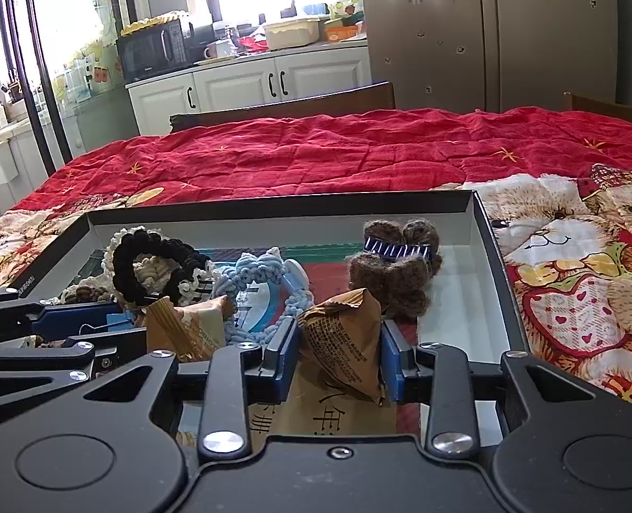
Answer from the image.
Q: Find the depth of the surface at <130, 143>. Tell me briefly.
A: It's about 22.8 inches away.
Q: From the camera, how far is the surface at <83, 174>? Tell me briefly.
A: It's 21.0 inches away.
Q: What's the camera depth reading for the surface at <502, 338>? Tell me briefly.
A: The surface at <502, 338> sits about 6.0 inches away.
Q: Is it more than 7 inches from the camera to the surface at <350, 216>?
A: Yep
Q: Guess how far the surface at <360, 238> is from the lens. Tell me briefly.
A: 9.9 inches.
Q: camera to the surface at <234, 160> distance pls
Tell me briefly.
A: Around 17.5 inches.
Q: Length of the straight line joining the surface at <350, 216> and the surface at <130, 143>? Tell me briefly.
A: 19.3 inches or so.
